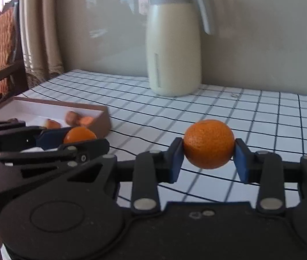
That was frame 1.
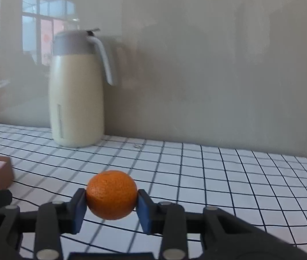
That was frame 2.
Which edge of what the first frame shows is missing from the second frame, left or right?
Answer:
left
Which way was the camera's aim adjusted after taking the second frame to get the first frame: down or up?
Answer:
down
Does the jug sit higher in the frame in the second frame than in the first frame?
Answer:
no
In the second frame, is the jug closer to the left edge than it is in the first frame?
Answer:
yes
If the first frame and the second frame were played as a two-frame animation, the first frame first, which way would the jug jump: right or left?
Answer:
left
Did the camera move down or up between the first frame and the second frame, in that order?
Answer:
up
